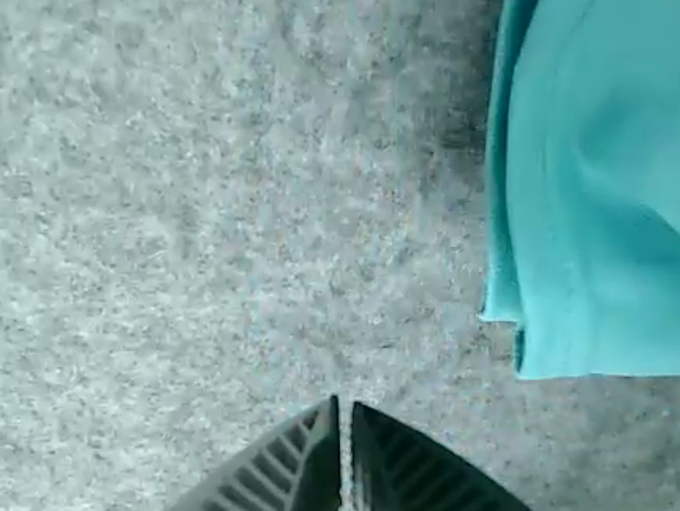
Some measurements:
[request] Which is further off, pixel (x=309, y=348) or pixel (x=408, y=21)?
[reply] pixel (x=309, y=348)
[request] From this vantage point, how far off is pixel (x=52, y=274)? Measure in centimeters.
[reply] 17.9
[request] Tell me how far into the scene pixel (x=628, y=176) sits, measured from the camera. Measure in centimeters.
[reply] 15.6
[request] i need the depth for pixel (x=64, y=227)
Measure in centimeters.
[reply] 17.3
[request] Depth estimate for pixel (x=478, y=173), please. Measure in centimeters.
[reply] 16.5
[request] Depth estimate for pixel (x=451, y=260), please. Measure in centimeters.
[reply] 17.5
